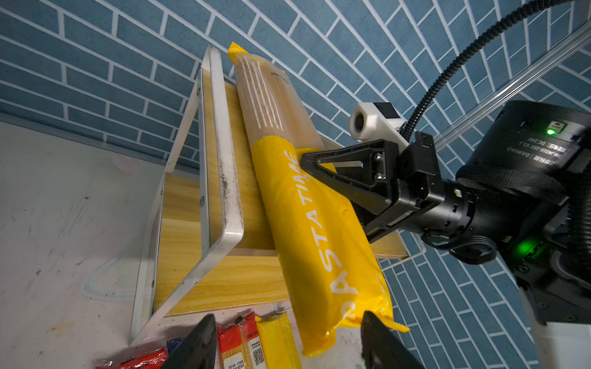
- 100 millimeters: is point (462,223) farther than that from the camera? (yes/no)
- yes
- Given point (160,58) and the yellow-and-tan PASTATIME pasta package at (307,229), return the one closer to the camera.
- The yellow-and-tan PASTATIME pasta package at (307,229) is closest.
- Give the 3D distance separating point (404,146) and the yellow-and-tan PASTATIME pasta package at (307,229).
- Approximately 11.9 centimeters.
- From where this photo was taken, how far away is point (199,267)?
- Its depth is about 13.8 centimeters.
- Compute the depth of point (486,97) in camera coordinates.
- Approximately 65.0 centimeters.
